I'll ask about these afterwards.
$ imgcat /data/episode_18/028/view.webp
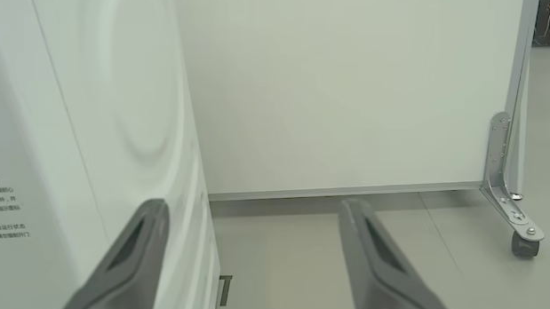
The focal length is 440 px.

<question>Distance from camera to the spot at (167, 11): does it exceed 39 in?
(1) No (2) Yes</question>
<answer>1</answer>
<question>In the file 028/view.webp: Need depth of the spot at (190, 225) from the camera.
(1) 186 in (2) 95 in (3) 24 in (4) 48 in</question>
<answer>3</answer>
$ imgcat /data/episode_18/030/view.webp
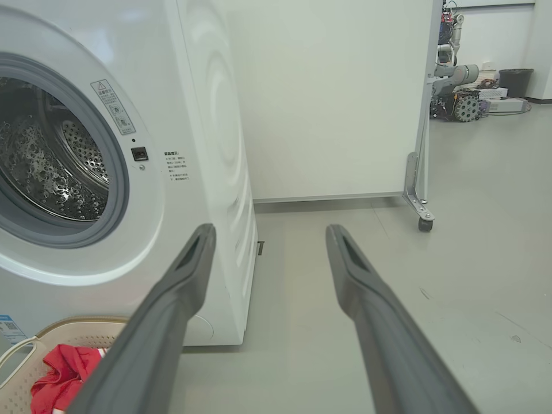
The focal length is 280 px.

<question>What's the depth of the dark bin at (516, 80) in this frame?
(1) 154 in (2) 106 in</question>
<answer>2</answer>
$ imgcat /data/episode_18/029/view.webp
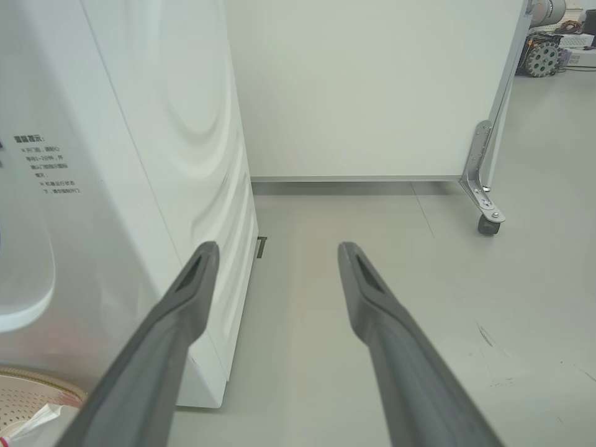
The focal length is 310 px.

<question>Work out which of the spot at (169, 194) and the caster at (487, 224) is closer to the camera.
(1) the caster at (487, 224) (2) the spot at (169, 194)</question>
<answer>2</answer>
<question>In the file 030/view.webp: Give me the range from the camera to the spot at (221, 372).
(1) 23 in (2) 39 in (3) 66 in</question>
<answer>1</answer>
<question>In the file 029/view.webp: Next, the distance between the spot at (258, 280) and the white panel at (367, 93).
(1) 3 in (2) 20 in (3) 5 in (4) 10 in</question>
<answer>2</answer>
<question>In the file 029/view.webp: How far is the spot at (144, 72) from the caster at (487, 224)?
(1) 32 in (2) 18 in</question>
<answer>1</answer>
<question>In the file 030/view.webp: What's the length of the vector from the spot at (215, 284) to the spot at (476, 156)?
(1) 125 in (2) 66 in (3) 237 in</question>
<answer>2</answer>
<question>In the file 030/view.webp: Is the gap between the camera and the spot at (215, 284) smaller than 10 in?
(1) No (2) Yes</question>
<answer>1</answer>
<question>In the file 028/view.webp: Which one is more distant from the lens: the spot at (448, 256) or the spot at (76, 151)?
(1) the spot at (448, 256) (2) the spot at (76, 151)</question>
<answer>1</answer>
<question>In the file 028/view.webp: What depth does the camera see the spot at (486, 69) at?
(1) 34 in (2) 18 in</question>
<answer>1</answer>
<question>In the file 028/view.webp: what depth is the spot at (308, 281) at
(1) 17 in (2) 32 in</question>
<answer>2</answer>
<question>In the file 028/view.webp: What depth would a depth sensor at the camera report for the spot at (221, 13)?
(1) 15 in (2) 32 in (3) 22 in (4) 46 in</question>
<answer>2</answer>
